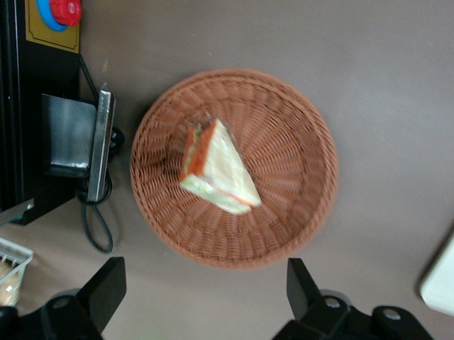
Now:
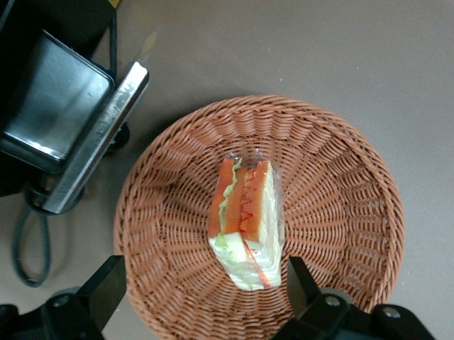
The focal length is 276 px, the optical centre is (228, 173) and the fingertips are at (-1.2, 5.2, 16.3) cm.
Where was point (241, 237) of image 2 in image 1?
[197, 176]
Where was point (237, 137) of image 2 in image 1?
[193, 109]
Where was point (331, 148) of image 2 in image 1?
[260, 93]
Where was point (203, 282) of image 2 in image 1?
[211, 217]
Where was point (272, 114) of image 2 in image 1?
[205, 86]
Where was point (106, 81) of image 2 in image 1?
[91, 106]
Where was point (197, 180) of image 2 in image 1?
[178, 149]
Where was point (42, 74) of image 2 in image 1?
[53, 118]
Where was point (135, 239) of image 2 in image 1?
[152, 203]
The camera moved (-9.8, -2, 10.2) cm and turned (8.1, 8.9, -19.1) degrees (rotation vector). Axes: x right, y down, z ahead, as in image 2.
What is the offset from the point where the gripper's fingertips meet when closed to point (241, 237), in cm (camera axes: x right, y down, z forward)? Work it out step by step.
In image 1: (197, 176)
Lens distortion: small
Without the rotation = (197, 176) rotated by (-8.1, -8.9, 19.1) degrees = (147, 197)
Shift in x = 147 - 241 = -94 px
Pixels from centre = 147 - 228 = -81 px
Depth = (focal length * move right - pixels from centre * move ahead) / shift = (276 * (-9.8) - (-81) * 10.2) / (-94) = (-2704.8 - (-826.2)) / (-94) = -1878.6 / (-94) = 20.0 cm
Right of the camera = (x - centre x) * depth / focal length = (241 - 228) * 20.0 / 276 = 0.9 cm
Down from the camera = (y - centre y) * depth / focal length = (237 - 173) * 20.0 / 276 = 4.6 cm
From the fingertips = (right, down, depth) - fingertips = (0.9, 4.6, 20.0) - (-1.2, 5.2, 16.3) = (2.1, -0.6, 3.7) cm
Between the fingers? no
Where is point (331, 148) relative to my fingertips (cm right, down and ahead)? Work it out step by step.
In image 1: (260, 93)
Lens distortion: small
Without the rotation = (260, 93) rotated by (-8.1, -8.9, 19.1) degrees = (235, 141)
Shift in x = 235 - 331 = -96 px
Pixels from centre = 235 - 228 = 7 px
Depth = (focal length * move right - pixels from centre * move ahead) / shift = (276 * (-9.8) - 7 * 10.2) / (-96) = (-2704.8 - 71.4) / (-96) = -2776.2 / (-96) = 28.9 cm
Right of the camera = (x - centre x) * depth / focal length = (331 - 228) * 28.9 / 276 = 10.8 cm
Down from the camera = (y - centre y) * depth / focal length = (148 - 173) * 28.9 / 276 = -2.6 cm
From the fingertips = (right, down, depth) - fingertips = (10.8, -2.6, 28.9) - (-1.2, 5.2, 16.3) = (12.0, -7.8, 12.6) cm
Between the fingers? no
